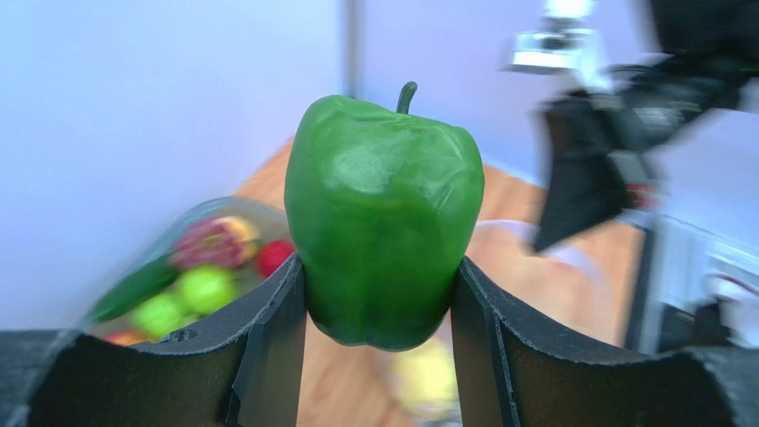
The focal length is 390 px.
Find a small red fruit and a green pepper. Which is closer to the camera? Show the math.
Small red fruit: at (277, 249), depth: about 58.6 cm
Green pepper: at (386, 175), depth: about 10.3 cm
Depths: 10.3 < 58.6
Closer to the camera: green pepper
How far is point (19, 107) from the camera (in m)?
0.376
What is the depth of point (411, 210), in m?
0.104
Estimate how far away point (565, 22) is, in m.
0.268
